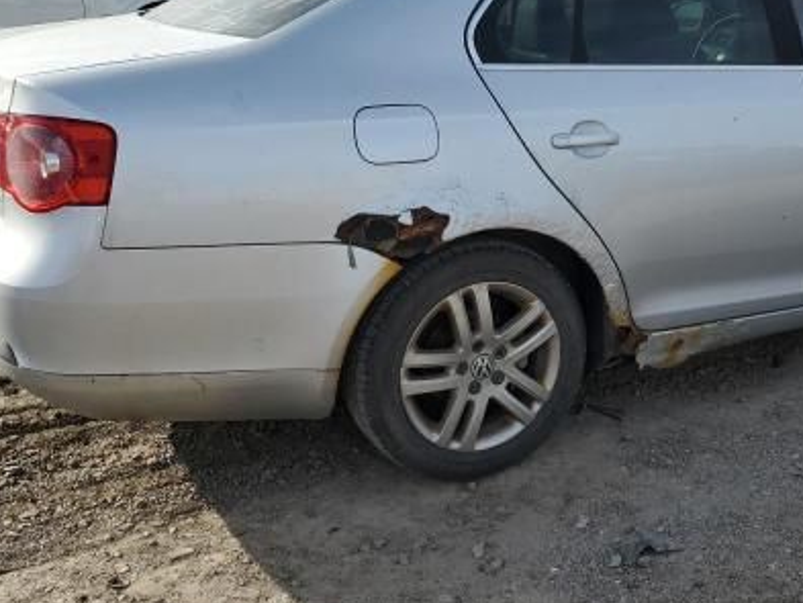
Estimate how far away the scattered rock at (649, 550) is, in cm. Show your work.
Endpoints: (609, 564), (675, 545)
Actual size ~ 19.0 cm
Size in the image = sqrt((675 - 609)**2 + (564 - 545)**2) = 69 px
Focal length ~ 1160 px
Depth = focal length * actual size / size in the image = 1160 * 19.0 / 69 = 319.4 cm
